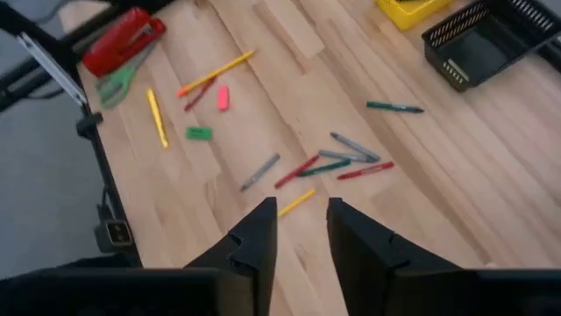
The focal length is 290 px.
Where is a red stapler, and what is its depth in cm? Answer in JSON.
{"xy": [137, 30], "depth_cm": 57.9}
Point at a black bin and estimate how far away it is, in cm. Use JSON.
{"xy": [497, 30], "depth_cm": 45.7}
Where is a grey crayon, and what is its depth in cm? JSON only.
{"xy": [273, 159], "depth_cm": 47.8}
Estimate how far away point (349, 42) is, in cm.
51.0
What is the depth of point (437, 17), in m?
0.49
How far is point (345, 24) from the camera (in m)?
0.52
